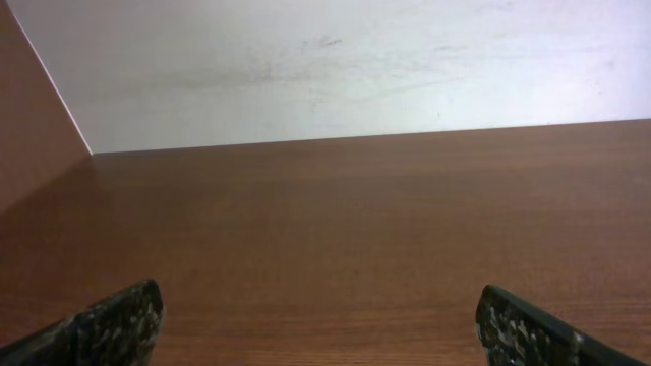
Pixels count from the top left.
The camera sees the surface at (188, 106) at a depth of 61.4 cm.
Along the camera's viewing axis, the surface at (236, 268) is 35.0 cm out.
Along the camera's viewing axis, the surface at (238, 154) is 60.8 cm out.
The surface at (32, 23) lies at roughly 55.6 cm from the camera.
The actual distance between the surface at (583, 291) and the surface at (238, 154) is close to 52.4 cm.
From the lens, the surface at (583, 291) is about 28.4 cm away.
